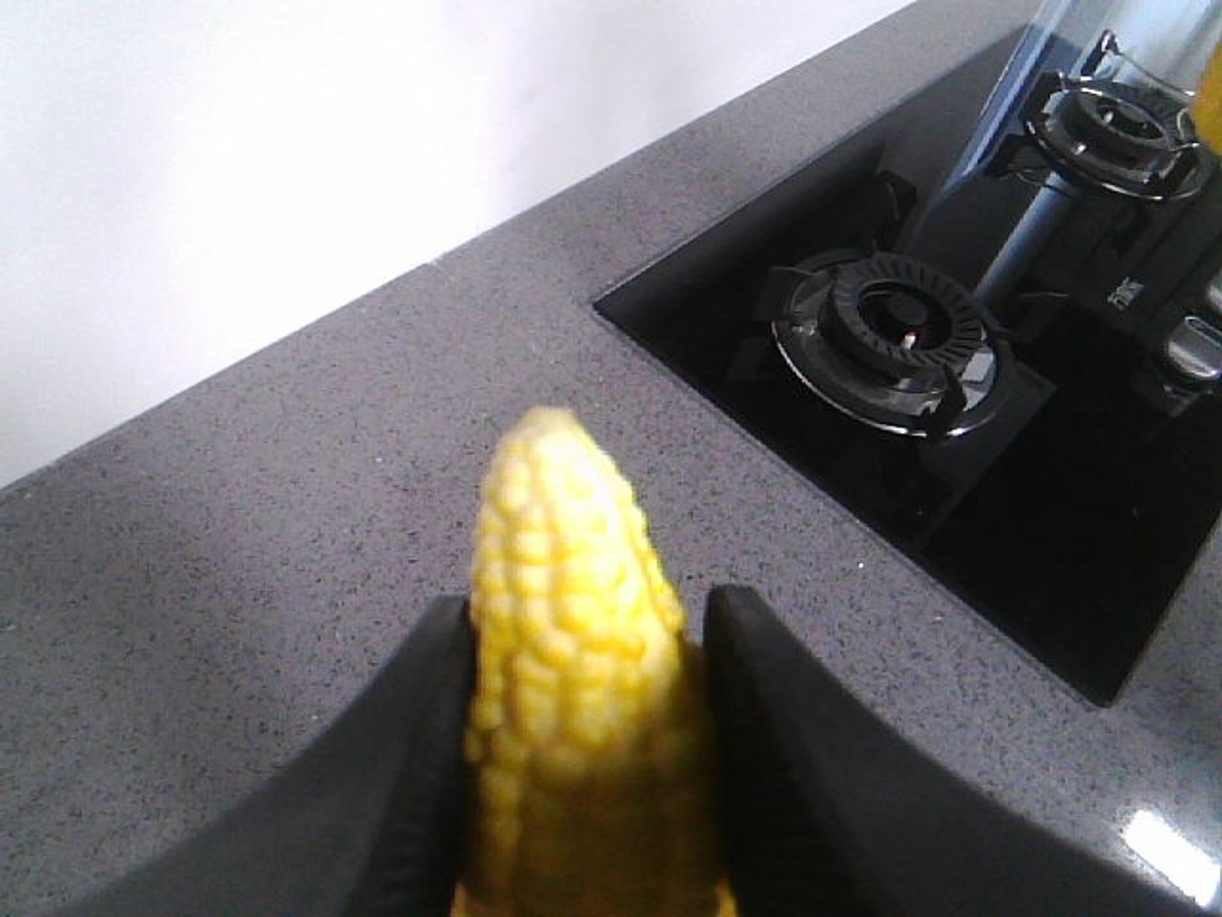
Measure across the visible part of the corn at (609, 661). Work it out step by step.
Physical size ≈ 2.4 cm
Edges: (478, 661), (701, 661)
Size in the image = 701 - 478 = 223 px
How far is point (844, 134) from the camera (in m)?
0.869
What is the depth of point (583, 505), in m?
0.102
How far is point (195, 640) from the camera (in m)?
0.483
